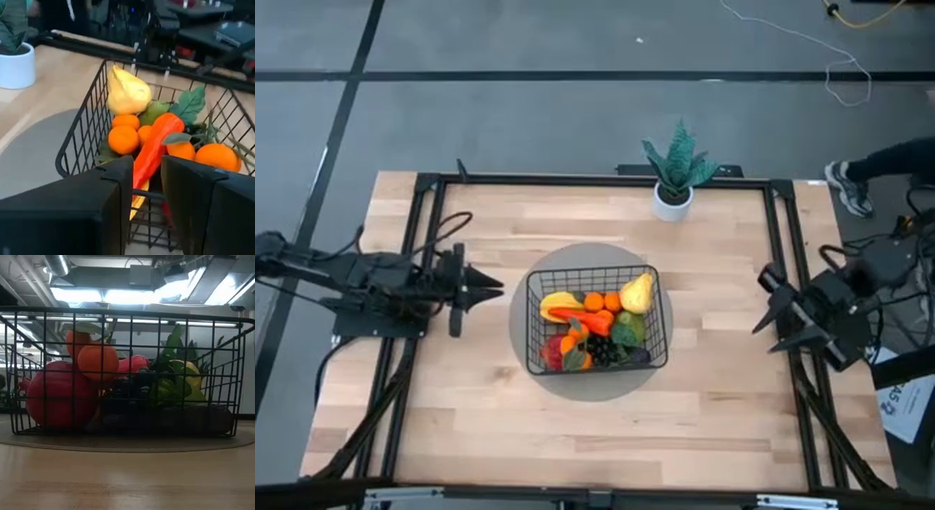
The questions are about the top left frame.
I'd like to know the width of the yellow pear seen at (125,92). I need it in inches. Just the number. 2.7
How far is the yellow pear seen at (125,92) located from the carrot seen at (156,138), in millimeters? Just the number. 102
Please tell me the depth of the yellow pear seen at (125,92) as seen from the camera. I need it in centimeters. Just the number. 35.9
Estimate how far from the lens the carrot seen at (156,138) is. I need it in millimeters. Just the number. 295
